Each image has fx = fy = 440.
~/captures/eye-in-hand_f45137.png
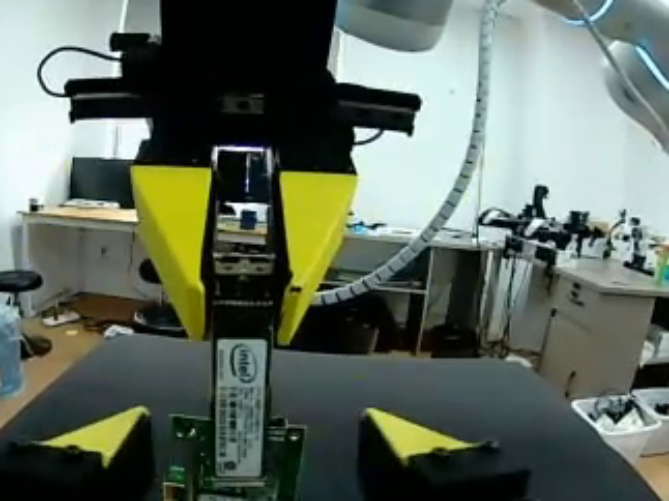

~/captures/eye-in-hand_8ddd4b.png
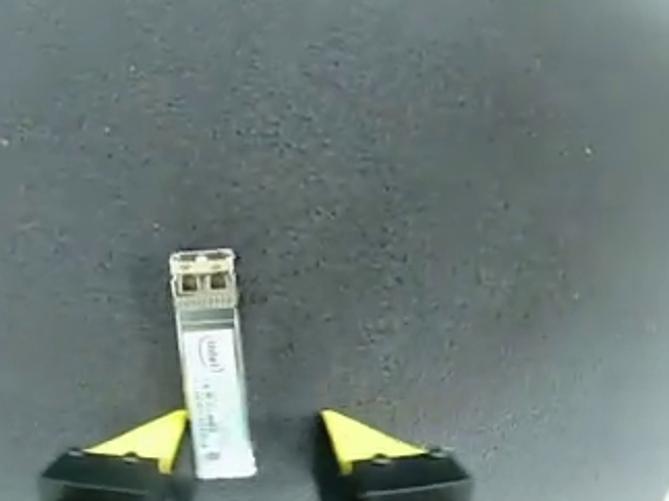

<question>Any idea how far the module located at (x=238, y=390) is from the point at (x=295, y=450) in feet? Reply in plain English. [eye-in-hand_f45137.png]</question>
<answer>The segment joining the module located at (x=238, y=390) and the point at (x=295, y=450) has a length of 0.4 ft.</answer>
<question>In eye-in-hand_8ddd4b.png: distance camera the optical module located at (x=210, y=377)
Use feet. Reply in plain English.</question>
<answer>The distance between the lens and the optical module located at (x=210, y=377) is 0.3 ft.</answer>
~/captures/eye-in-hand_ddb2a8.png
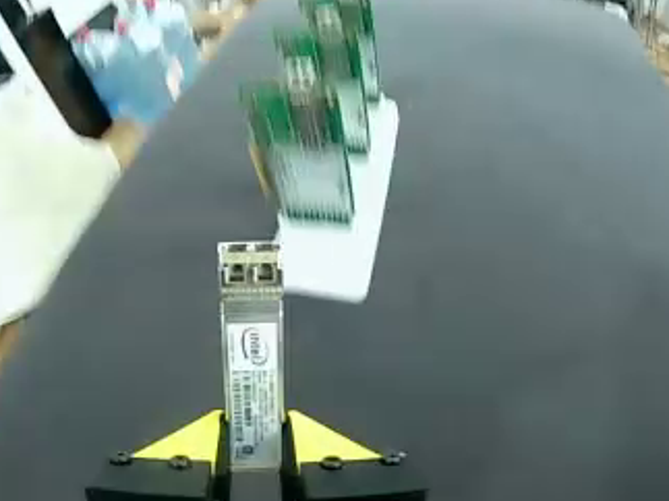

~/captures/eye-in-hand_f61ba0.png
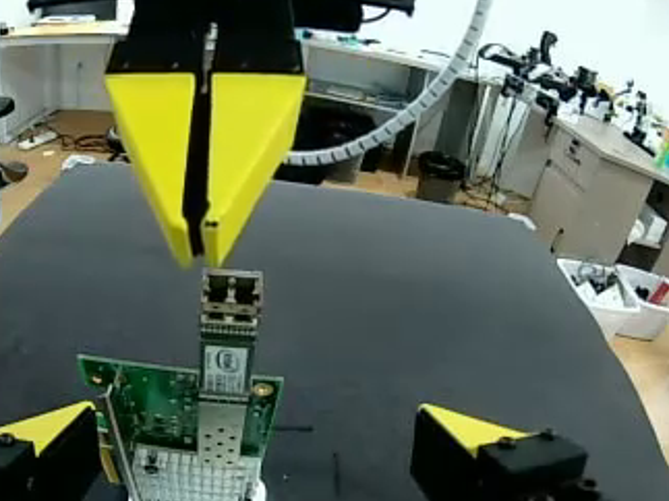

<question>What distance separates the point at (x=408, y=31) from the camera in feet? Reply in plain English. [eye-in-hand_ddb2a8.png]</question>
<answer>From where the picture was taken, the point at (x=408, y=31) is about 1.9 ft away.</answer>
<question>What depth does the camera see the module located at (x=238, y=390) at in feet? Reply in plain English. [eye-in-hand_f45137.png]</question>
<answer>Relative to the camera, the module located at (x=238, y=390) sits at a depth of 0.3 ft.</answer>
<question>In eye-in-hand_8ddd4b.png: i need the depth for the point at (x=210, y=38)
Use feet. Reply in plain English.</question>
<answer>The distance from the camera to the point at (x=210, y=38) is 0.3 ft.</answer>
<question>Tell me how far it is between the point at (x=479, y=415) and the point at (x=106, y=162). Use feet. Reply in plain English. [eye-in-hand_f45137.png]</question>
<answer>The point at (x=106, y=162) lies at a distance from the point at (x=479, y=415) of about 10.1 ft.</answer>
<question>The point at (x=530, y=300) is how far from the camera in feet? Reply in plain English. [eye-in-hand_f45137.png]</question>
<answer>Measured from the camera, the point at (x=530, y=300) is 7.7 ft away.</answer>
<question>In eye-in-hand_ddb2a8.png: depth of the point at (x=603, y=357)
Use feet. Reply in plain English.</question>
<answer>The point at (x=603, y=357) has a depth from the camera of 0.9 ft.</answer>
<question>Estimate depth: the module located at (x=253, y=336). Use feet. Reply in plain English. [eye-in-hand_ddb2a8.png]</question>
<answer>Looking through the camera, the module located at (x=253, y=336) is about 0.3 ft away.</answer>
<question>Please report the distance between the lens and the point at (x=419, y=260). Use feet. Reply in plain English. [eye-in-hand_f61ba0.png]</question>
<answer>The depth of the point at (x=419, y=260) is 1.6 ft.</answer>
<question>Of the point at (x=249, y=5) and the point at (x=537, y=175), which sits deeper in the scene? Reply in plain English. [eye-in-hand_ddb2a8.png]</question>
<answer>Between the point at (x=249, y=5) and the point at (x=537, y=175), the object deeper in the scene is the point at (x=249, y=5).</answer>
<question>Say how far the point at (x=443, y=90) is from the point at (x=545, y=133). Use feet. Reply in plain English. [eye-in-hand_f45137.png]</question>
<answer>The distance of the point at (x=443, y=90) from the point at (x=545, y=133) is about 2.6 ft.</answer>
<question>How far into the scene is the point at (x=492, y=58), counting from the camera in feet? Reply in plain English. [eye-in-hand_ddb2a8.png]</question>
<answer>The camera sees the point at (x=492, y=58) at a depth of 1.7 ft.</answer>
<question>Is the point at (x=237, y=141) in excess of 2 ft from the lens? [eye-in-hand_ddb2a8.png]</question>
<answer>No.</answer>
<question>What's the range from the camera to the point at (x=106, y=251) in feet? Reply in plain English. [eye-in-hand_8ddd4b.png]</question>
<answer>The z-distance from the camera to the point at (x=106, y=251) is 0.3 ft.</answer>
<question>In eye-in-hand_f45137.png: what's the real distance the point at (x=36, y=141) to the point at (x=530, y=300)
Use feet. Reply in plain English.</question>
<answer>The distance from the point at (x=36, y=141) to the point at (x=530, y=300) is 10.7 ft.</answer>
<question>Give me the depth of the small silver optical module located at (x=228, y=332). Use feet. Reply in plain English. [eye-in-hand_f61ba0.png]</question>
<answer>The small silver optical module located at (x=228, y=332) is at a depth of 0.4 ft.</answer>
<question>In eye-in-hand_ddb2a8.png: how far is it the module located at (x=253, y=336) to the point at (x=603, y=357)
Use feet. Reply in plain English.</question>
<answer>The distance separating the module located at (x=253, y=336) and the point at (x=603, y=357) is roughly 0.9 ft.</answer>
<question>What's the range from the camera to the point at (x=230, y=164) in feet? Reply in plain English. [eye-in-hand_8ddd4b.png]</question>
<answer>Looking through the camera, the point at (x=230, y=164) is about 0.3 ft away.</answer>
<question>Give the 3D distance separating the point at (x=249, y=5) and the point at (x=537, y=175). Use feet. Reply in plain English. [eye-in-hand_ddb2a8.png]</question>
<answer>Measured in 3D, the distance from the point at (x=249, y=5) to the point at (x=537, y=175) is 9.1 ft.</answer>
